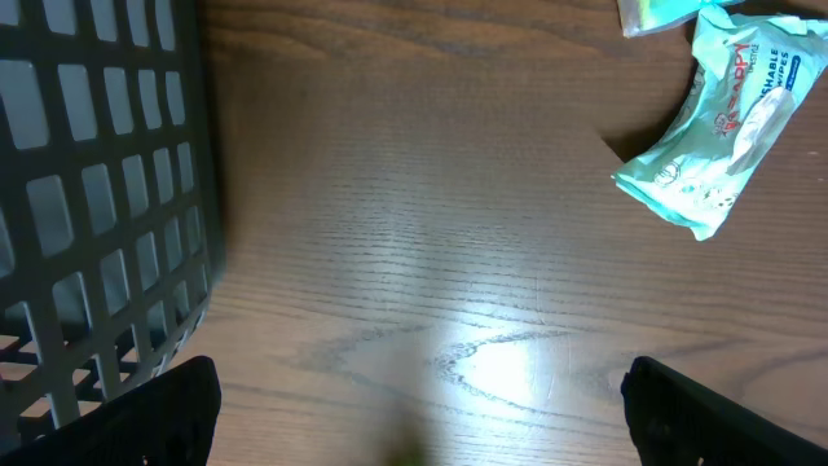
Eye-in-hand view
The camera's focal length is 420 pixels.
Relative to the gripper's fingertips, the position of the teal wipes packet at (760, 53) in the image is higher.
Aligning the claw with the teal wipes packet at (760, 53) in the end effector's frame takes 6.4 inches right and 2.4 inches up.
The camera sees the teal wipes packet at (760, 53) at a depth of 7.7 inches.
